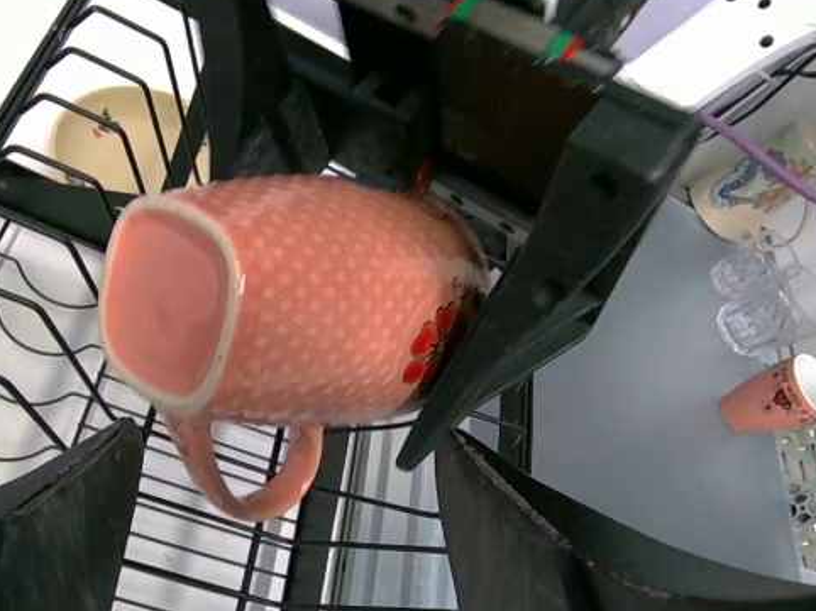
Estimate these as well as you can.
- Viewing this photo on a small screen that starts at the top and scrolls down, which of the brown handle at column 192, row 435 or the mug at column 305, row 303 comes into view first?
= the mug
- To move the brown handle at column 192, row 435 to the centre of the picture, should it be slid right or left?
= right
